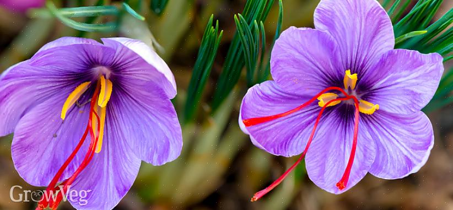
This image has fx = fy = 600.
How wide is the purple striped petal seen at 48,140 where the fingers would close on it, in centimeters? about 2.5 centimeters
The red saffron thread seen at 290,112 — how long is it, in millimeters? about 32 millimeters
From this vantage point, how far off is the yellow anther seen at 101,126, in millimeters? about 202 millimeters
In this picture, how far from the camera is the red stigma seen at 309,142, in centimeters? about 19.7 centimeters
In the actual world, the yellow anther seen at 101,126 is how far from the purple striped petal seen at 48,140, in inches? about 0.8 inches
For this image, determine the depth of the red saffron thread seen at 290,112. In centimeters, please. about 19.3 centimeters
